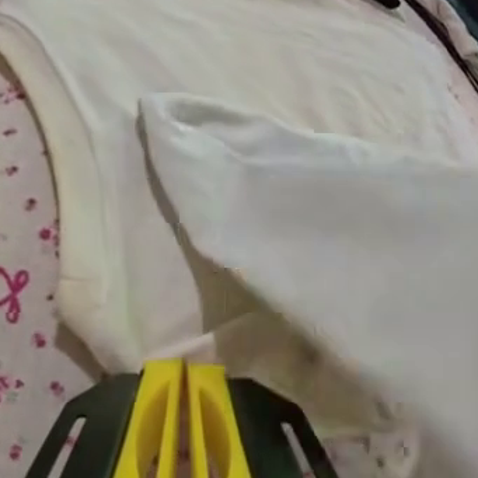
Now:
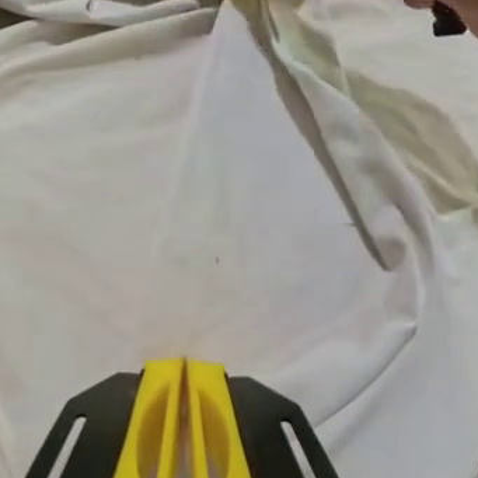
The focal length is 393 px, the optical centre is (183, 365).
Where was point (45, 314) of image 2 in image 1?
[132, 80]
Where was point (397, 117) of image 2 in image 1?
[358, 73]
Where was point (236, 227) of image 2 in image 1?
[258, 82]
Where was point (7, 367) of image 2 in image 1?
[100, 98]
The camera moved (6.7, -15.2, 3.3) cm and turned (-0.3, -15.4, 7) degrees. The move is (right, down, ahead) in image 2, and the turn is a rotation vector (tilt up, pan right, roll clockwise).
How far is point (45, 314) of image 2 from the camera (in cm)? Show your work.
In image 1: (132, 80)
Lens distortion: too large to triangulate
Depth ≈ 17.5 cm
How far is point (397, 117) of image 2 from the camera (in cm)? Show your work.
In image 1: (358, 73)
Lens distortion: too large to triangulate
Depth ≈ 23.8 cm
